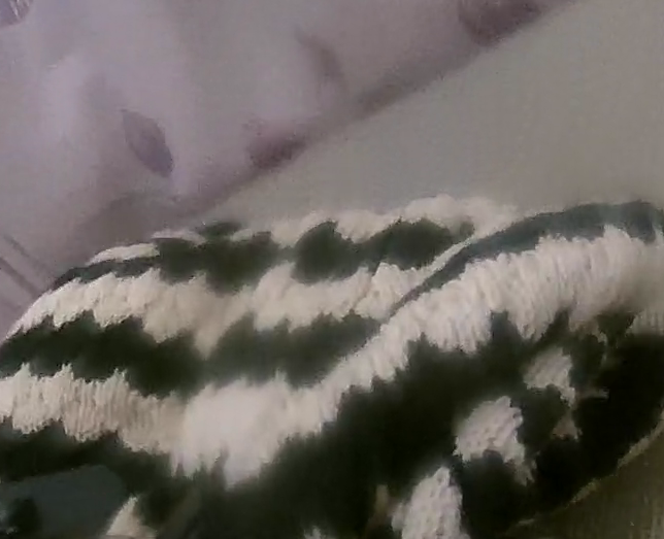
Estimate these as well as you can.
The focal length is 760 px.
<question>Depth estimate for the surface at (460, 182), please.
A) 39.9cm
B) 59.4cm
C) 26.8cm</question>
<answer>A</answer>
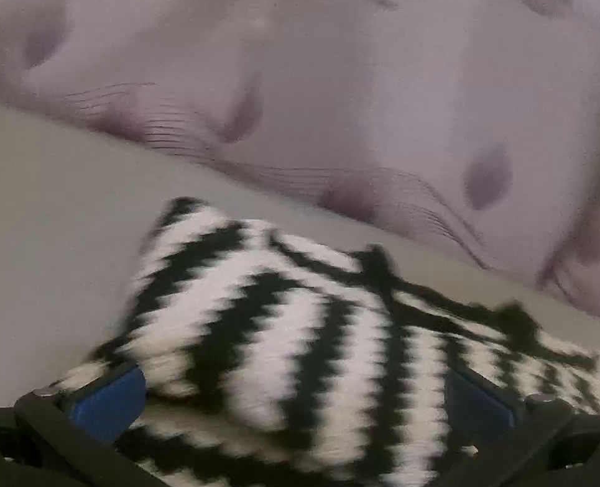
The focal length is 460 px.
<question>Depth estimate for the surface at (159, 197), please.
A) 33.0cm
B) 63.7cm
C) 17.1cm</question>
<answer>A</answer>
